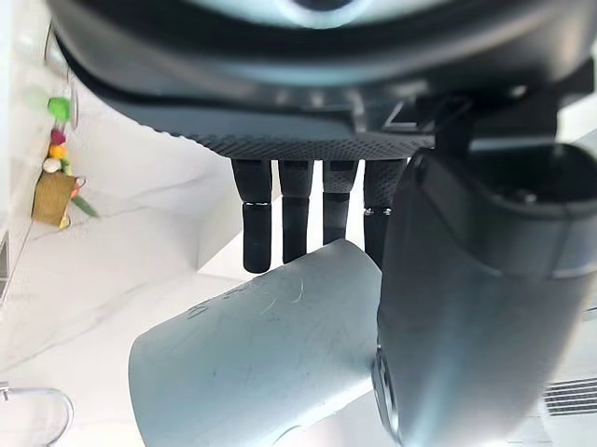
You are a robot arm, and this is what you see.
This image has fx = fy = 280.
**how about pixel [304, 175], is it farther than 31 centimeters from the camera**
No.

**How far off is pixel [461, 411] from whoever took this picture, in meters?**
0.061 meters.

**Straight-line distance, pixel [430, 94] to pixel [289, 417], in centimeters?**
12.4 centimeters.

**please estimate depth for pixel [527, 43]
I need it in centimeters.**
4.6 centimeters.

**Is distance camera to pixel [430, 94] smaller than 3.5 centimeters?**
No.

